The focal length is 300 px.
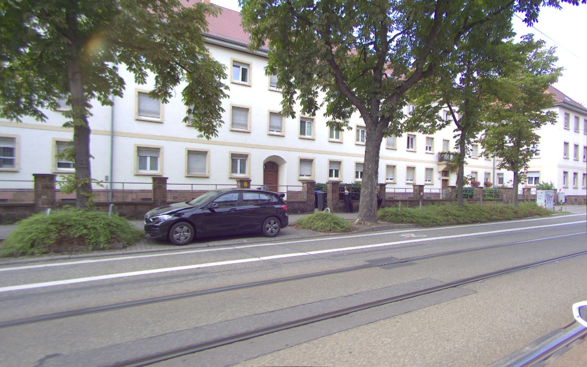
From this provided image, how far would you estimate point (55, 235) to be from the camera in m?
6.88

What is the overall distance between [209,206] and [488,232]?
30.3 feet

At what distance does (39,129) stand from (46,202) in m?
6.90

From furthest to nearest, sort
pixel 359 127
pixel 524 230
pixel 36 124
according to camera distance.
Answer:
pixel 359 127, pixel 36 124, pixel 524 230

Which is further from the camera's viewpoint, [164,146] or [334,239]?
[164,146]

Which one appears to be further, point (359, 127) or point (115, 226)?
point (359, 127)

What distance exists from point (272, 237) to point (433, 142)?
1048 inches

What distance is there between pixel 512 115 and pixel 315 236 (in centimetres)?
1519

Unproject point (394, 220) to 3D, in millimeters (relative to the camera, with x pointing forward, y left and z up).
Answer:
(12563, -4133, -1382)

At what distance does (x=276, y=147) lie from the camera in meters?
21.6

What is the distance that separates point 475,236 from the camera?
370 inches

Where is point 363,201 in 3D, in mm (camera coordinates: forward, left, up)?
(12120, -2713, -590)

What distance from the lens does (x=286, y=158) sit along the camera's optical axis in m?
21.9

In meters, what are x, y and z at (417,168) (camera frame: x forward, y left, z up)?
(29.36, -11.85, 1.56)

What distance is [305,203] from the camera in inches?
616

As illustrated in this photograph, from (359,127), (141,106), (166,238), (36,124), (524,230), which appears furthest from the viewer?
(359,127)

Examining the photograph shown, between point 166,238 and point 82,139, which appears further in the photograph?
point 166,238

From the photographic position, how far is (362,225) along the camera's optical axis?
11.4 metres

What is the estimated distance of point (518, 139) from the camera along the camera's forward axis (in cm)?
1866

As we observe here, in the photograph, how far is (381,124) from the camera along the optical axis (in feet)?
40.3

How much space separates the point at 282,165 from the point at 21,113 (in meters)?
15.0

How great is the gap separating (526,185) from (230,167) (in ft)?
89.4

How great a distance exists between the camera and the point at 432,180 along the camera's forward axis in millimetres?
30570
